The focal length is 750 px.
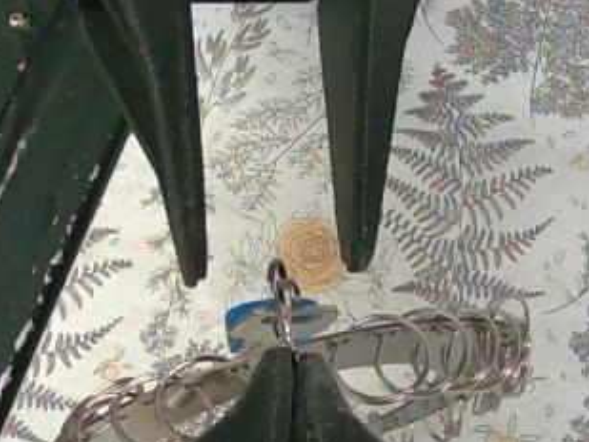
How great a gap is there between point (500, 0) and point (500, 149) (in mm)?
102

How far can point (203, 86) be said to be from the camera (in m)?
0.422

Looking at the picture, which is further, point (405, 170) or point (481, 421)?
point (405, 170)

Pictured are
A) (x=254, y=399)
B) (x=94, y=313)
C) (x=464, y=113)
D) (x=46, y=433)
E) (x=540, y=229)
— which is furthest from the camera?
(x=464, y=113)

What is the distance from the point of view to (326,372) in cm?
12.9

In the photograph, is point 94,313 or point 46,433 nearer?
point 46,433

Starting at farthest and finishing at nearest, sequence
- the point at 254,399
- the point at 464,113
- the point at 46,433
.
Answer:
the point at 464,113
the point at 46,433
the point at 254,399

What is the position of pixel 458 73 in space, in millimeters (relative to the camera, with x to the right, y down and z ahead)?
(93, -84, 432)

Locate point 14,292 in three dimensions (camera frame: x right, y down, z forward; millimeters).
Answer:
(-139, 36, 368)

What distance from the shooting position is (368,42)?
14.4 cm

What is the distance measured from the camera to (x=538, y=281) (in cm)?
38.2

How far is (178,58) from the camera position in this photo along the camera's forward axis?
0.457 ft

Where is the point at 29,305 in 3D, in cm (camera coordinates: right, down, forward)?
(-13.1, 4.2, 36.6)

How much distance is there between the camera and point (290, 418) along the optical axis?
10.6cm

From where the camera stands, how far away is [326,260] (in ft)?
1.253

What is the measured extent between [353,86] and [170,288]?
242 millimetres

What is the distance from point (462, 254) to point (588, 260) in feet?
0.218

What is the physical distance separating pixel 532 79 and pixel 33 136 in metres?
0.280

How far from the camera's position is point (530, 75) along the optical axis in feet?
1.422

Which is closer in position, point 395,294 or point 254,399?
point 254,399

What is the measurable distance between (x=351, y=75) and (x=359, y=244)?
0.034 m

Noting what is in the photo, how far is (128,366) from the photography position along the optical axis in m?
0.356

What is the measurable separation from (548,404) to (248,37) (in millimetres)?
258
